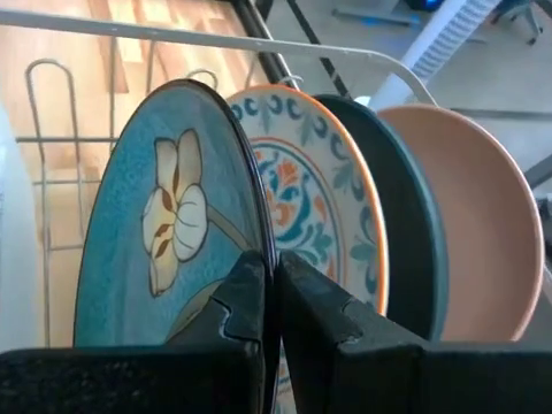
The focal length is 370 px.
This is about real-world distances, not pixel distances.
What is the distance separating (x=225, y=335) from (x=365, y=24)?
9.594 feet

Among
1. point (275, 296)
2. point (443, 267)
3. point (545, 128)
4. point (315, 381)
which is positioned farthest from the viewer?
point (545, 128)

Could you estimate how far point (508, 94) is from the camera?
2.79 m

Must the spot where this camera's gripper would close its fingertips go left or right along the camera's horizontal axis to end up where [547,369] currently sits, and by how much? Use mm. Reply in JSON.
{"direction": "right", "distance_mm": 24}

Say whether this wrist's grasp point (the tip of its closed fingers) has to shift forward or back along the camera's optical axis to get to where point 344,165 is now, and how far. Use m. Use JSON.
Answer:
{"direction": "forward", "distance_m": 0.064}

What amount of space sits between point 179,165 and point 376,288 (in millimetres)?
106

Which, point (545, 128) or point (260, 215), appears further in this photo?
point (545, 128)

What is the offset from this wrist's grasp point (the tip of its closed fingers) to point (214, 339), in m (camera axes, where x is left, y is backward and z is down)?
(0.012, 0.050, 0.004)

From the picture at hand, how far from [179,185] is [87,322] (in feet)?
0.40

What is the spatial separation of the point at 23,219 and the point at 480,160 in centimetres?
27.0

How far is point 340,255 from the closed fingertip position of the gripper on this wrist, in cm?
7.2

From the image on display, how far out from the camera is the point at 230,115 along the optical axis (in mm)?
132

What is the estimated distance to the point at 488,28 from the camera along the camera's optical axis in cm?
339.4

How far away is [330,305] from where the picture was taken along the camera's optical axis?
0.07 meters

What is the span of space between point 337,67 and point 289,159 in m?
2.16

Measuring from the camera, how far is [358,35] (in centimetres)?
249.3

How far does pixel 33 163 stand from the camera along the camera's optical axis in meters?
0.31

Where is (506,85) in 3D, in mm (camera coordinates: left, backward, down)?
(-1687, -2858, -892)

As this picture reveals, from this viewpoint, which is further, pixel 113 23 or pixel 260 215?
pixel 113 23

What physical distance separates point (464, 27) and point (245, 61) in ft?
4.62

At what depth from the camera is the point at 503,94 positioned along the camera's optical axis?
2.76 metres

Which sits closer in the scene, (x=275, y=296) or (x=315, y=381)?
(x=315, y=381)

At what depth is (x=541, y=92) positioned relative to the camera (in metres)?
3.01

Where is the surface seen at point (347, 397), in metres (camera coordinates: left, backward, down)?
(-0.010, -0.055, 0.028)

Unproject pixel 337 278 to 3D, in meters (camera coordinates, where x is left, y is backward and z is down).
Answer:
(-0.028, -0.177, 0.033)

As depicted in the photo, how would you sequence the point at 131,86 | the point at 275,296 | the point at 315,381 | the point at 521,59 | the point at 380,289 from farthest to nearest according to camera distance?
the point at 521,59 > the point at 131,86 > the point at 380,289 > the point at 275,296 > the point at 315,381

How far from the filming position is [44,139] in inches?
11.66
